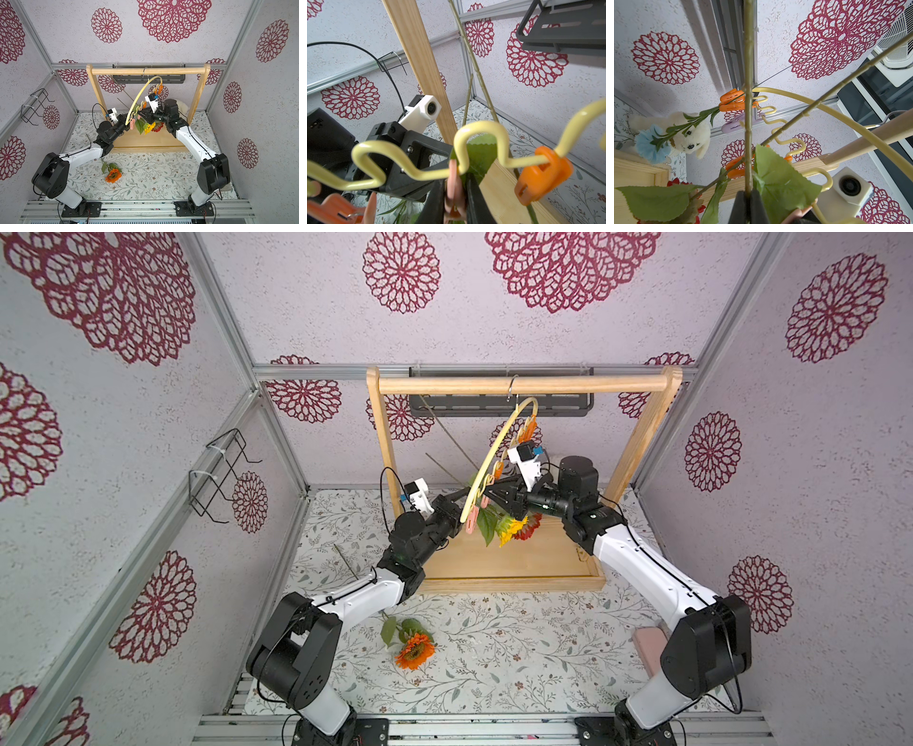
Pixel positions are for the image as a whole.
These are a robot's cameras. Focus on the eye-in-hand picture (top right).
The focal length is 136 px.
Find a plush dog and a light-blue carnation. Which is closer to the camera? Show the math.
Plush dog: pixel (690, 135), depth ≈ 37.4 cm
Light-blue carnation: pixel (650, 144), depth ≈ 33.5 cm
Depths: 33.5 < 37.4
Answer: light-blue carnation
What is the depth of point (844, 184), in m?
0.180
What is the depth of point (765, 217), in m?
0.069
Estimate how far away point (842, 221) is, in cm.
15.9
